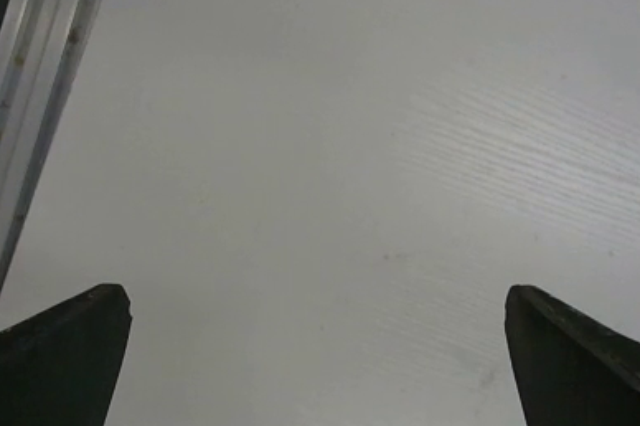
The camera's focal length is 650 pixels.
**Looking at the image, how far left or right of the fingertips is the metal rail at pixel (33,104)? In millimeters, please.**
Left 173 mm

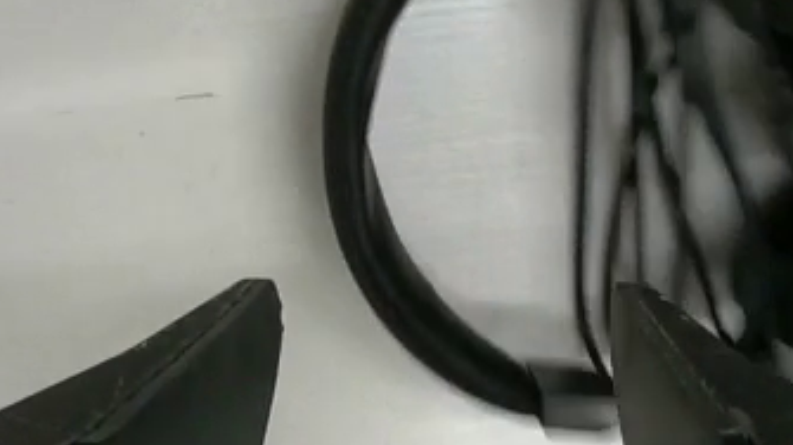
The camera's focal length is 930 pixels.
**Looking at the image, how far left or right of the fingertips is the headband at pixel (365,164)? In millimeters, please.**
Left 28 mm

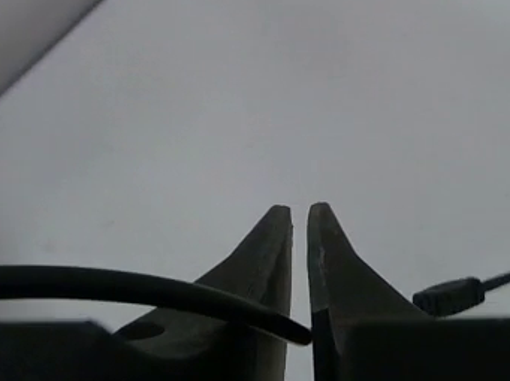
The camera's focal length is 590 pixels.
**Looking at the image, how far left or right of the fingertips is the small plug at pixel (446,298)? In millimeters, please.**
Right 108 mm

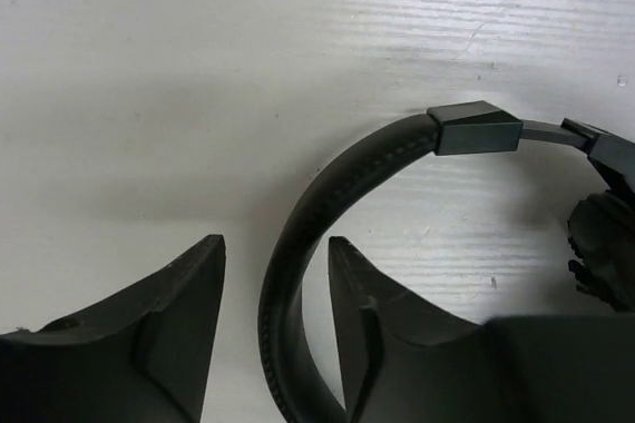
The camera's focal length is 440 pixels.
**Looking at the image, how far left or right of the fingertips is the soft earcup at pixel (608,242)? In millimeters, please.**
Right 118 mm

